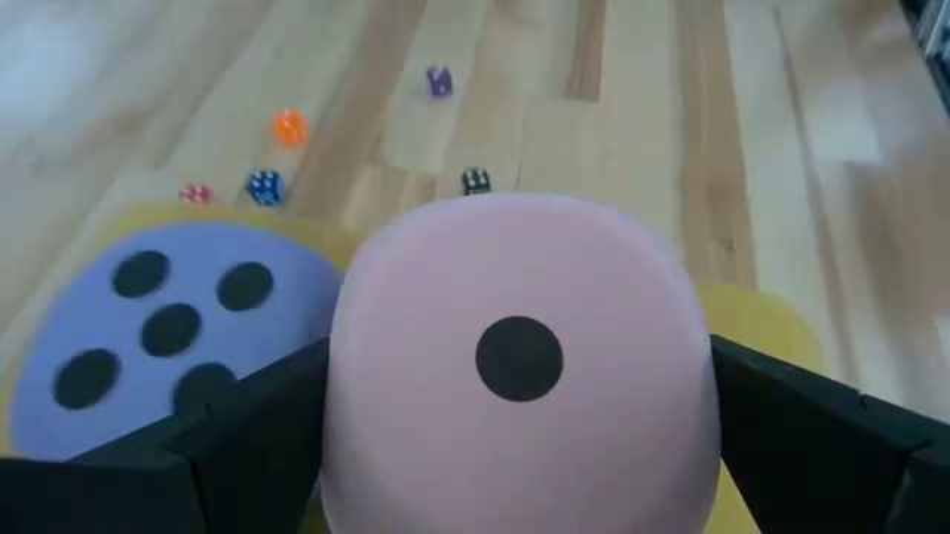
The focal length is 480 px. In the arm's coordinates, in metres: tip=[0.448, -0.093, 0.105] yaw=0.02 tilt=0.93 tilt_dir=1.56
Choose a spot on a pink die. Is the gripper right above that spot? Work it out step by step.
Pink die: at (518, 356)
Where the gripper would land: (522, 355)
Error right in the image ≈ -0.003 m
Error up in the image ≈ -0.008 m
Image right, in the arm's axes = (cos(yaw), sin(yaw)) = (cos(0.02), sin(0.02)) = (1.000, 0.020)
Image up, in the arm's axes = (-sin(yaw), cos(yaw)) = (-0.020, 1.000)
Move = error right × image right + error up × image up = -0.003 × (1.000, 0.020) + (-0.008) × (-0.020, 1.000) = (-0.003, -0.008) m
New position = tip + move = (0.448, -0.093) + (-0.003, -0.008) = (0.445, -0.101) m
Distance to move = √((-0.003)² + (-0.008)²) = 0.009 m
Lined up (within 0.02 m)? 0.009 < 0.02, so yes
